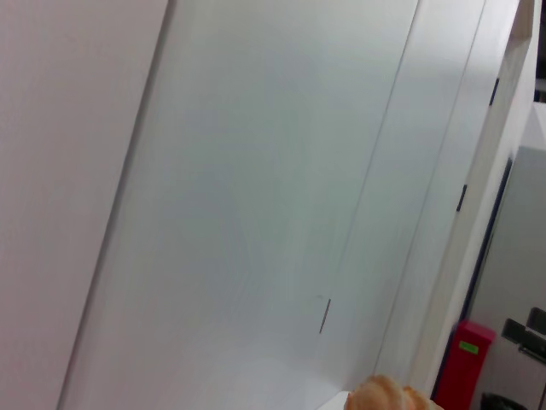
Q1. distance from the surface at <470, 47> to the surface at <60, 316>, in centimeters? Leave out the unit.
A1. 90

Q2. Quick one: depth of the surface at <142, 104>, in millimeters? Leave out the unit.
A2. 258

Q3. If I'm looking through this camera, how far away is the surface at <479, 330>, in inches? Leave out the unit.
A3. 104

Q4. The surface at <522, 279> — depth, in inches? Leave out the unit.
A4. 104

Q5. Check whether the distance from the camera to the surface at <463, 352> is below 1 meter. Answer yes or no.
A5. No.

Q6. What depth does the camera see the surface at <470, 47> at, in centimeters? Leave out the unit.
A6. 94

